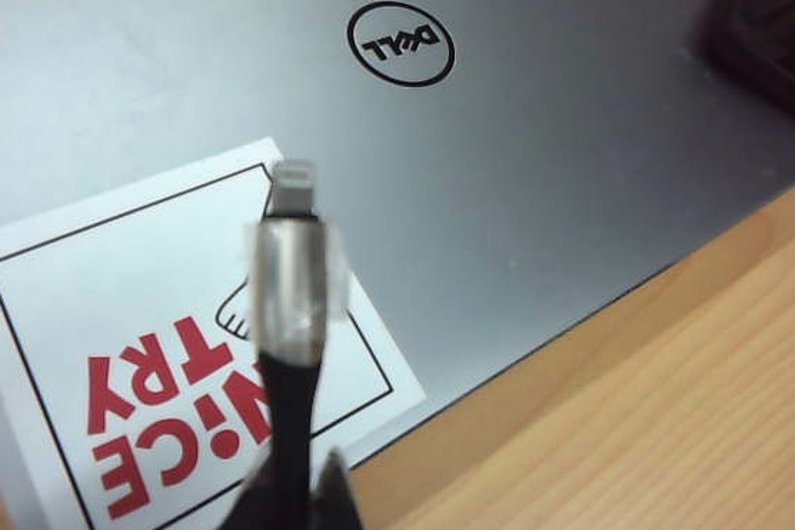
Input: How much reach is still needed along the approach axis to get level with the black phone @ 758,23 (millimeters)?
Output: 224
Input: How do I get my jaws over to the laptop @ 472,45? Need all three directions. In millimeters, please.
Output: right: 48, up: 18 and forward: 179
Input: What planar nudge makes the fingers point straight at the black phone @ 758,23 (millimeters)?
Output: right: 178 and up: 16
